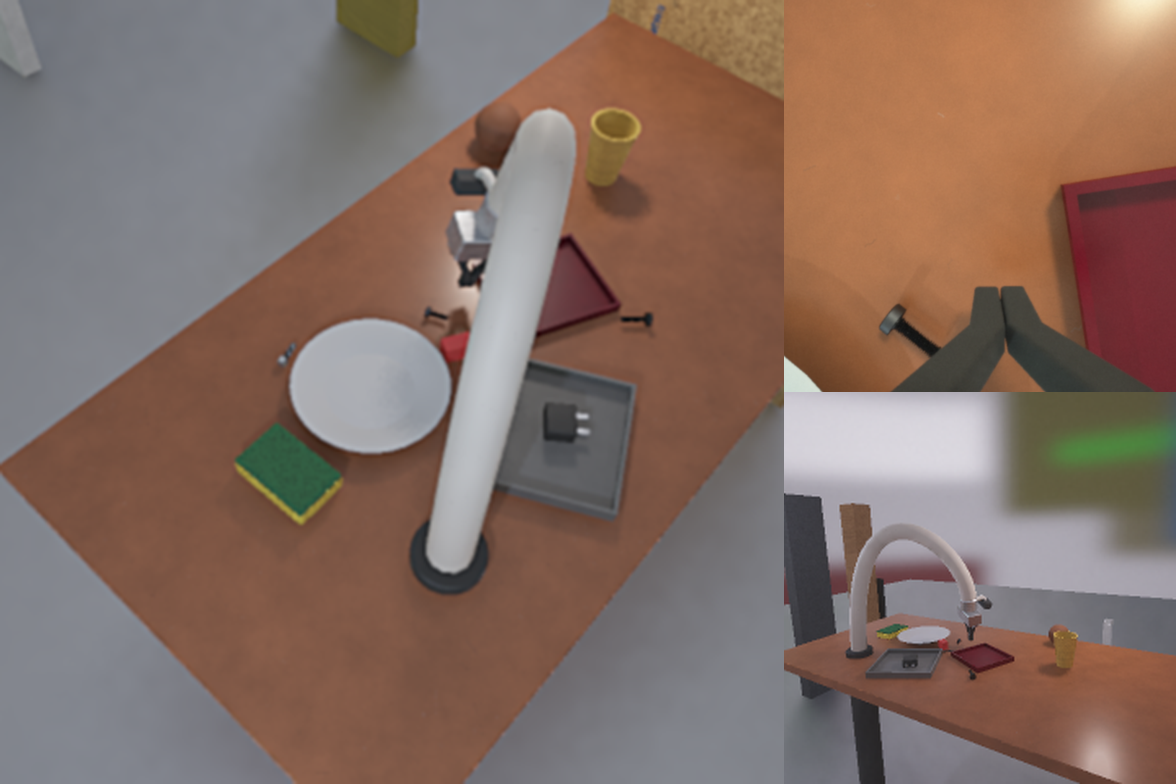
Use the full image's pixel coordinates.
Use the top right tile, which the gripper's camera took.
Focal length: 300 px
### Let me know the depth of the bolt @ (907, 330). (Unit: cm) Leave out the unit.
15.1

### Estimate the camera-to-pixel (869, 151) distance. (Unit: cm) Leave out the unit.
15.9

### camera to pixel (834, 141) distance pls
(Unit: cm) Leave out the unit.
16.2

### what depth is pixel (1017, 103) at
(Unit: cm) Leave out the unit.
14.4

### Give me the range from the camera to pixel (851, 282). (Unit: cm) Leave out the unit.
16.6

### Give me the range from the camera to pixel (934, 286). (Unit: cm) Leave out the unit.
15.8

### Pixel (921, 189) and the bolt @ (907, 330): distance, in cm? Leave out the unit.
7.2

